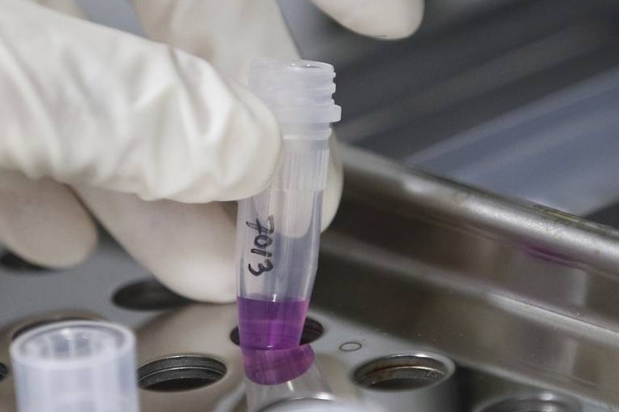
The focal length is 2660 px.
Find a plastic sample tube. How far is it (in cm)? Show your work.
Pixel: (283, 203)
Opposite edges: (267, 346), (303, 61)
Size in the image = √((303 - 267)² + (346 - 61)²) = 287 px
Real size ≈ 3.6 cm
Distance = focal length · real size / size in the image = 2660 · 3.6 / 287 = 33.4 cm
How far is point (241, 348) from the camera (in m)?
0.338
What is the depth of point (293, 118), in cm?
32.8
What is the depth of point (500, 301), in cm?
34.6
